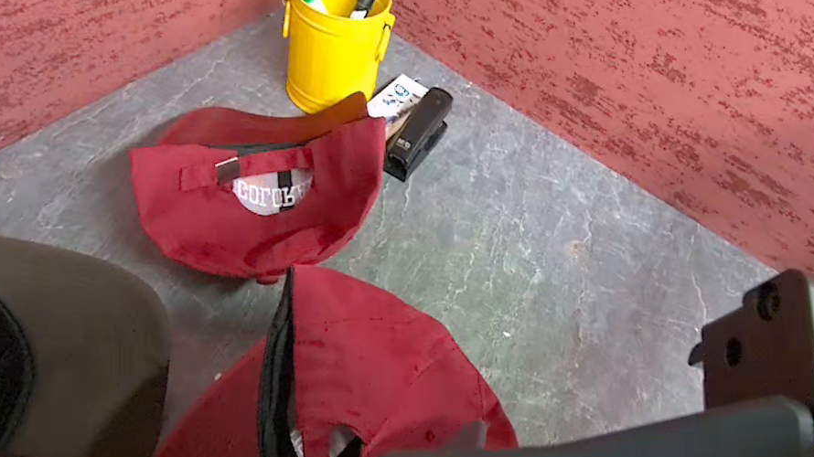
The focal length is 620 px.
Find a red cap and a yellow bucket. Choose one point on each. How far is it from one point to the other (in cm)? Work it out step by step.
Red cap: at (255, 189), depth ≈ 54.8 cm
Yellow bucket: at (335, 45), depth ≈ 59.0 cm
Gap in the image plane ≈ 14.5 cm
Depth gap = 59.0 - 54.8 = 4.2 cm
Straight-line distance = √(gap in the image plane² + depth gap²) = √(14.5² + 4.2²) = 15.1 cm
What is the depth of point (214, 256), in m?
0.475
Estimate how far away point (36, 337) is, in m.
0.377
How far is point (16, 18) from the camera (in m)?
0.481
